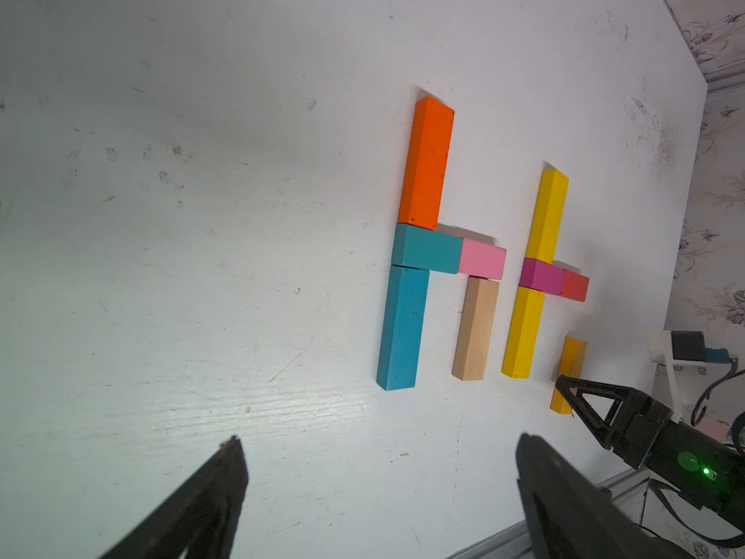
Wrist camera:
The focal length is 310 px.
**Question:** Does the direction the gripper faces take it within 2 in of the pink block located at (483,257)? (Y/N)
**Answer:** N.

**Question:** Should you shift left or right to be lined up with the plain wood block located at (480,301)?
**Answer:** right

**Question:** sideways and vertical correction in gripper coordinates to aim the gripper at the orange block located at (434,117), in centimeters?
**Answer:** right by 3.5 / up by 8.1

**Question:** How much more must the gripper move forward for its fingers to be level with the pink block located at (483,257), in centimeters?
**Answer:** 19.5

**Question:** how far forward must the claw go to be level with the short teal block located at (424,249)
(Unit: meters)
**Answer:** 0.162

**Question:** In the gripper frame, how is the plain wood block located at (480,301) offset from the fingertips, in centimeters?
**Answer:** right by 8.5 / down by 6.0 / forward by 18.2

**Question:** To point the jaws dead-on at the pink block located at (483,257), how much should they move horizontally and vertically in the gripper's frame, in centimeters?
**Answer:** right by 8.6 / down by 2.5

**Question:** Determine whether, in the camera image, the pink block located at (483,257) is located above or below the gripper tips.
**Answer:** Above.

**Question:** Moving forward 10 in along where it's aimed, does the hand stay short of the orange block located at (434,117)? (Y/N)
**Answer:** N.

